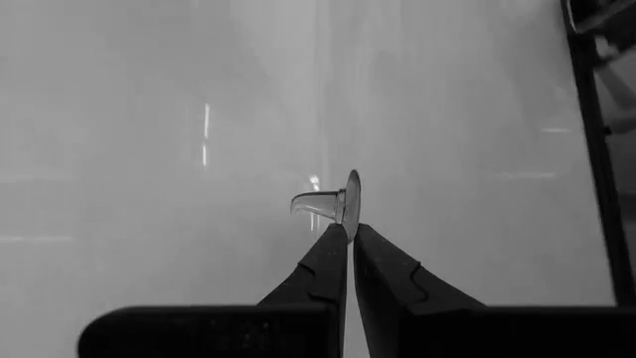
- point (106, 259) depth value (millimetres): 172
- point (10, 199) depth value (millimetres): 170
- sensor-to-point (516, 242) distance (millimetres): 207
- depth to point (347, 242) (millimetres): 91
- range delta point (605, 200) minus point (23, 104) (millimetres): 43
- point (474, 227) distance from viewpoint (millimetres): 205
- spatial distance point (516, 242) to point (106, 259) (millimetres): 245
